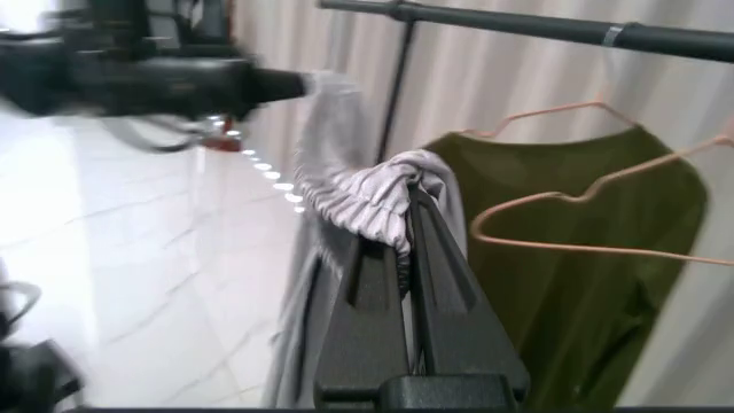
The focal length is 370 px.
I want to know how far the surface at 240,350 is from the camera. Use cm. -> It's about 129.4 cm away.
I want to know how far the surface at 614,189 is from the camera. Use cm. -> It's about 47.3 cm away.
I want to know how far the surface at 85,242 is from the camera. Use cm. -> It's about 168.1 cm away.
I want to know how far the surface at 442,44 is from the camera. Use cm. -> It's about 136.4 cm away.
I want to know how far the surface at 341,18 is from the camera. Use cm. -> It's about 179.2 cm away.
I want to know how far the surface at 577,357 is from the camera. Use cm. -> It's about 53.7 cm away.
